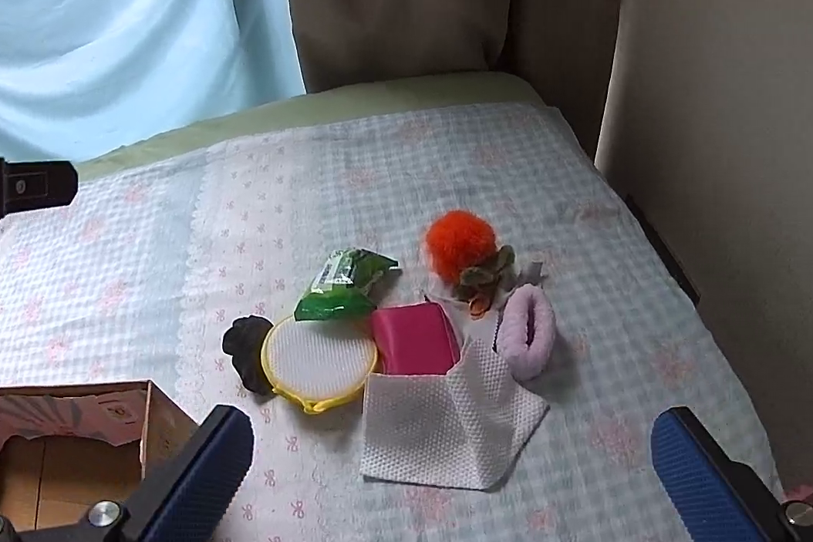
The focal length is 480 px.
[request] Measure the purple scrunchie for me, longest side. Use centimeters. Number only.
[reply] 8.5
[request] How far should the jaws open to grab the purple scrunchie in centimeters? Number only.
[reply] 5.0
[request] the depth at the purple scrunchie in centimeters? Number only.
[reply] 40.9
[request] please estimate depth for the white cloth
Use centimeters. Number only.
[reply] 38.4
